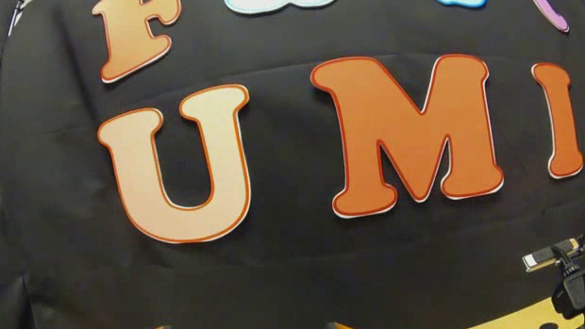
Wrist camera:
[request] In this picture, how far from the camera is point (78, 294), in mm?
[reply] 518 mm
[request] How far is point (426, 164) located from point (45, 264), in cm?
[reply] 89.3 cm
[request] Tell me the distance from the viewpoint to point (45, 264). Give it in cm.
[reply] 51.9 cm
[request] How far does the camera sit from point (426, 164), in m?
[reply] 0.523 m
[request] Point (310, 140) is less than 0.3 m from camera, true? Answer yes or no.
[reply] no
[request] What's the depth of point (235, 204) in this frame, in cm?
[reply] 53.9 cm
